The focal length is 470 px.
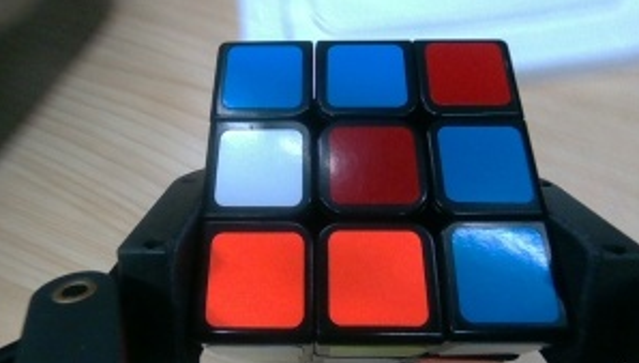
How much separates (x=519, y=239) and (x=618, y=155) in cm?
17.5

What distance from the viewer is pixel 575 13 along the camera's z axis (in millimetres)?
242

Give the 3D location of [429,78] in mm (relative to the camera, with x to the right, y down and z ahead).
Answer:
(19, -18, 82)

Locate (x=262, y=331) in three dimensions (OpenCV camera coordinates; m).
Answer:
(-0.008, 0.021, 0.064)

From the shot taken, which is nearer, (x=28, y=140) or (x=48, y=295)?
(x=48, y=295)

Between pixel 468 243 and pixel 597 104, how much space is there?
0.19 m

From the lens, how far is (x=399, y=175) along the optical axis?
7.4 cm

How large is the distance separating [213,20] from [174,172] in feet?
0.32

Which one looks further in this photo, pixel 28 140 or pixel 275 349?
pixel 28 140

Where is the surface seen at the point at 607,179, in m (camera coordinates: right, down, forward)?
(0.126, -0.001, 0.204)

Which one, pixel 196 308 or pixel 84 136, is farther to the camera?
pixel 84 136

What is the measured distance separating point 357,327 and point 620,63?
236 millimetres

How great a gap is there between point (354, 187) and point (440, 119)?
2.0cm

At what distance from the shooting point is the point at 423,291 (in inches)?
2.61

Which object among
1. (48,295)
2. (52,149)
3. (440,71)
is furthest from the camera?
(52,149)

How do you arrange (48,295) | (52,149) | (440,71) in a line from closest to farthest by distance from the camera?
(48,295), (440,71), (52,149)

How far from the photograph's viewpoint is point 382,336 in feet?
0.21

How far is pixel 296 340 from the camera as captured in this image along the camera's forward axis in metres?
0.06

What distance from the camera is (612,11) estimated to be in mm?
242

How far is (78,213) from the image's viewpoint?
20.2 cm

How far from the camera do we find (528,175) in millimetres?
75

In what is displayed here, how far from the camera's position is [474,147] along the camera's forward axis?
0.08 metres
